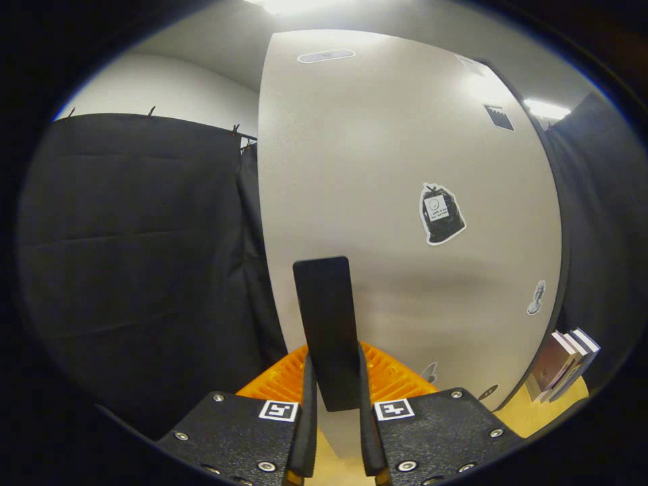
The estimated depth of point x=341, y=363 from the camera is 12.4 cm.
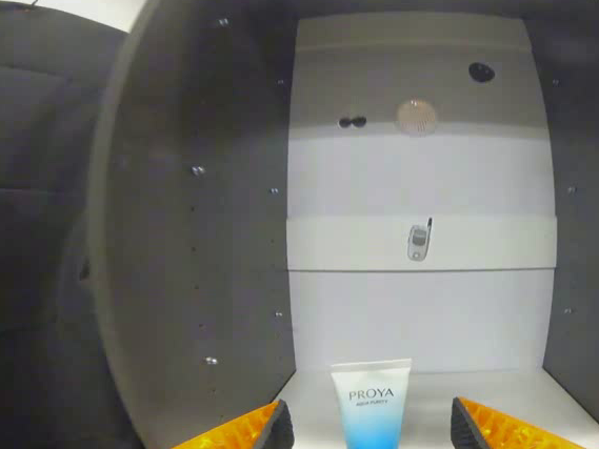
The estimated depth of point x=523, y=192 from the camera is 46.3 cm.
